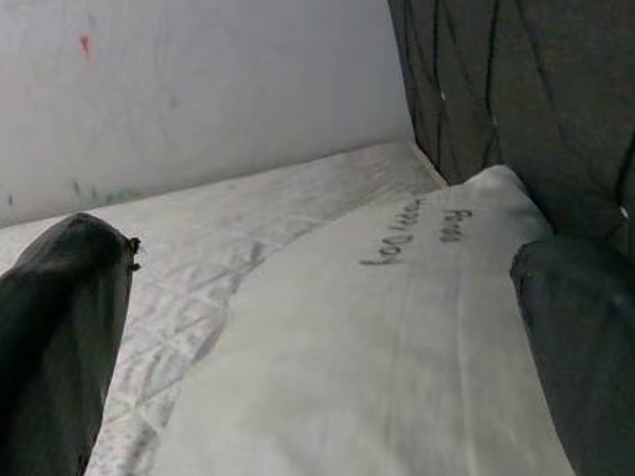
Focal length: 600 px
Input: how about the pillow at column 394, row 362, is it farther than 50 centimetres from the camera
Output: no
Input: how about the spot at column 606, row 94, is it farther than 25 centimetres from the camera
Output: yes
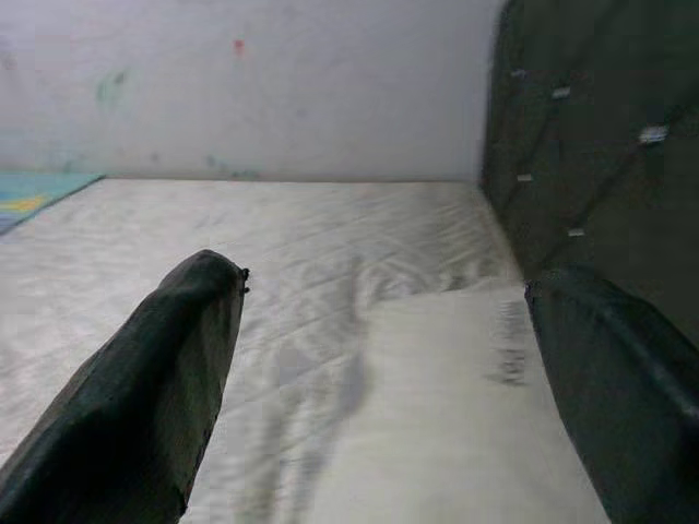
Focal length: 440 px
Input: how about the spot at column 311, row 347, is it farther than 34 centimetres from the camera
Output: yes
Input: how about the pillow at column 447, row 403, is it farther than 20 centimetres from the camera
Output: yes
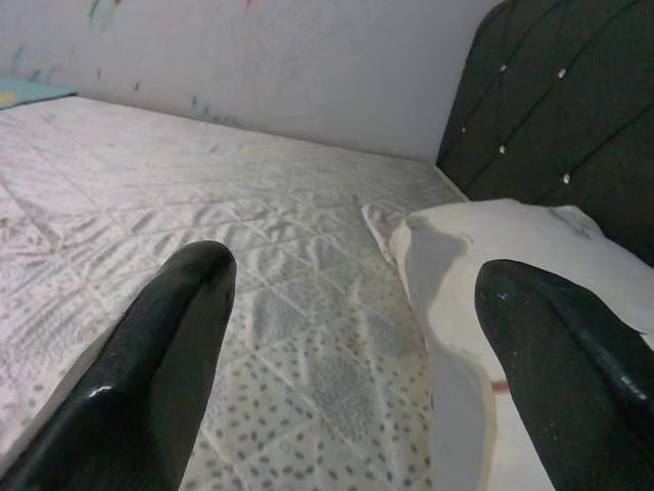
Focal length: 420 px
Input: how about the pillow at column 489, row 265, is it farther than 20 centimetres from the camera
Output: no
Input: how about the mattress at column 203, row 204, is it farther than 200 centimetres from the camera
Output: no
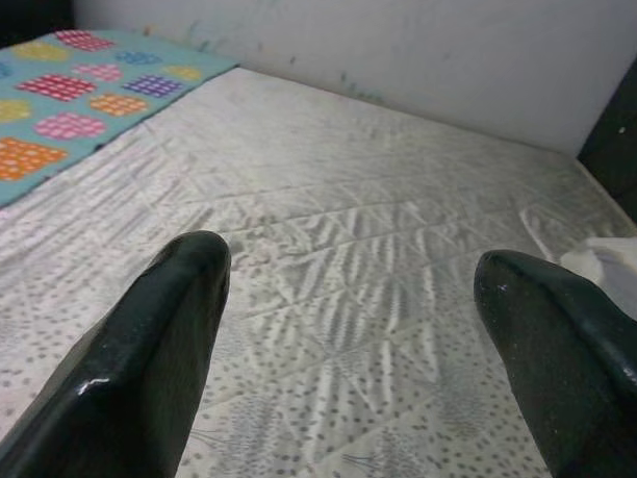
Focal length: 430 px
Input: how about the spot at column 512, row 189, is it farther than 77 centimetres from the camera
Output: yes
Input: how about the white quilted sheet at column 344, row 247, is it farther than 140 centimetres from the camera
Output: no
